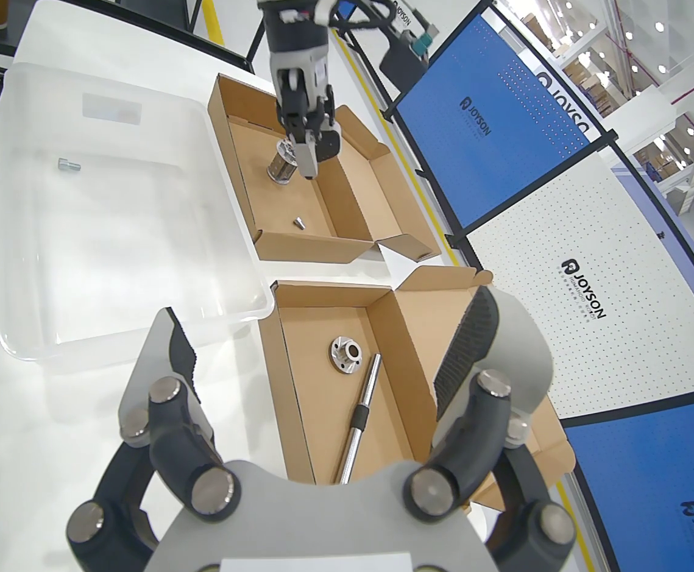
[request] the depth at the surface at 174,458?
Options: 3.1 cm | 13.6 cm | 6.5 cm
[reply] 6.5 cm
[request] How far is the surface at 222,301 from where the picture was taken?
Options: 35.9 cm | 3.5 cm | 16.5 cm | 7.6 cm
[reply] 35.9 cm
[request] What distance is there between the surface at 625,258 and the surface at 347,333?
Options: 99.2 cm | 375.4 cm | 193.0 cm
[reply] 193.0 cm
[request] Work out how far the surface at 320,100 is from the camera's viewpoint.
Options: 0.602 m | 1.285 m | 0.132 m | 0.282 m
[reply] 0.282 m
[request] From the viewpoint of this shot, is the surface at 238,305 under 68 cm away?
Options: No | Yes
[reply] Yes
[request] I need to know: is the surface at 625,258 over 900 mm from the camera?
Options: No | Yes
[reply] Yes
